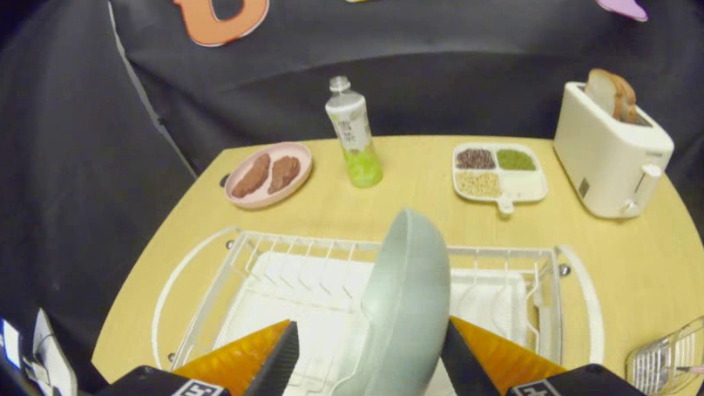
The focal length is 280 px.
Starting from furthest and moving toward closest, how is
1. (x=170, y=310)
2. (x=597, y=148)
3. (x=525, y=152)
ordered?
(x=525, y=152) → (x=170, y=310) → (x=597, y=148)

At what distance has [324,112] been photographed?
68.9 cm

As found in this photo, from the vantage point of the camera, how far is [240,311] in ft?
1.115

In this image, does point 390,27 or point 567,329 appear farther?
point 390,27

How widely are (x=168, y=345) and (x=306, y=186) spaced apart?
0.434 metres

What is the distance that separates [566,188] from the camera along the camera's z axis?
1.317ft

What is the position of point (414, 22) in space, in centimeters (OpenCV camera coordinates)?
(11.6, -41.7, 45.3)

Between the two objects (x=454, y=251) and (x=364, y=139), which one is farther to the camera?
(x=364, y=139)

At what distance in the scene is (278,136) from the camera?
790mm

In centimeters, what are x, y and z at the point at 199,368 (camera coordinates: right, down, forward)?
(-6.5, 7.7, 8.0)

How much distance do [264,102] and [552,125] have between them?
0.741m

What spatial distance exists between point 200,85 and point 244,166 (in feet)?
1.258

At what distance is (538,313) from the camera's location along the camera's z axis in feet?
0.810

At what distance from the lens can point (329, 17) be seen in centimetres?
48.7

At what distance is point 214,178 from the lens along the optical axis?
70.3 cm

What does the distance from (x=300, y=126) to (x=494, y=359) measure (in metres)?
0.752

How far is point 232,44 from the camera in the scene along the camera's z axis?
1.898 ft

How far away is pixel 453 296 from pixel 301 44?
651mm

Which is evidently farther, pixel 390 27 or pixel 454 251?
pixel 390 27

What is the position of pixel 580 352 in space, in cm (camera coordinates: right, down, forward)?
(27.5, 21.2, 19.8)

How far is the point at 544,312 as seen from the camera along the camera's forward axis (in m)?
0.241

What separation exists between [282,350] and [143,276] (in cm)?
55.2

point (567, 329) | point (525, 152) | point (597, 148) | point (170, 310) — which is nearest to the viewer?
point (567, 329)
